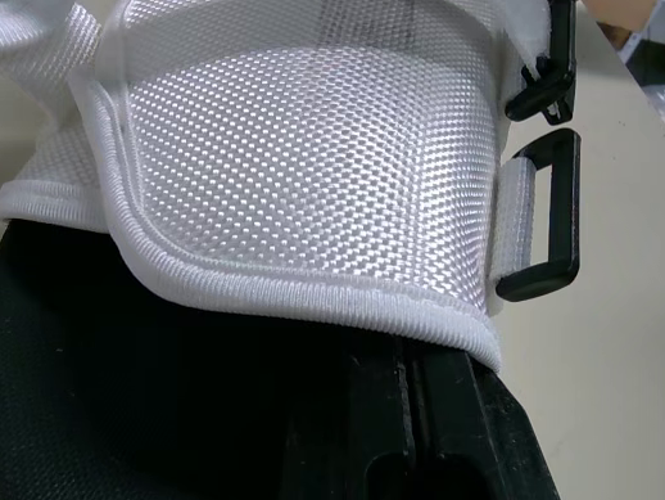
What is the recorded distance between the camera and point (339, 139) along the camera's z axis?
0.078m

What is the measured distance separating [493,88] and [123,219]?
0.247 feet

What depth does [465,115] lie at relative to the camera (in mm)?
93

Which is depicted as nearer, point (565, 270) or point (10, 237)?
point (565, 270)

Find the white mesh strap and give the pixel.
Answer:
[304,149]

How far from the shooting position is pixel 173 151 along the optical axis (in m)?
0.083

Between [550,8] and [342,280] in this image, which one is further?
[550,8]

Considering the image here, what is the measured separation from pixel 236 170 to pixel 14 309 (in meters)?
0.058

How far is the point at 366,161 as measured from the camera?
77 mm

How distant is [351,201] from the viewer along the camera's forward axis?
0.072 m

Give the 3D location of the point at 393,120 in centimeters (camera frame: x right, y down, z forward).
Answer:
(1.0, -2.1, 8.3)

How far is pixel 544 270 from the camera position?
3.07 inches

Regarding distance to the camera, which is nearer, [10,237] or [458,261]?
[458,261]

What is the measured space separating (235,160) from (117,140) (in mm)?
24

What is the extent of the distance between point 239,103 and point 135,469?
0.064 metres

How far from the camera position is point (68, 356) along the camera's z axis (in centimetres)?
9.6

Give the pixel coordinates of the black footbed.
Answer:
(125, 395)

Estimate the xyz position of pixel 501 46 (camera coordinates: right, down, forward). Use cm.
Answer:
(3.6, -4.3, 10.8)

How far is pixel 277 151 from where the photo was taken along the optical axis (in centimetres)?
7.8
